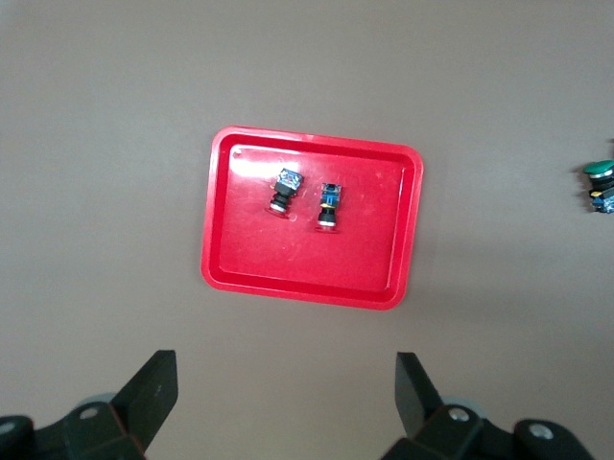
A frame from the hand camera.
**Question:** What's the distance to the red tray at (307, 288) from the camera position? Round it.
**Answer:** Roughly 0.62 metres.

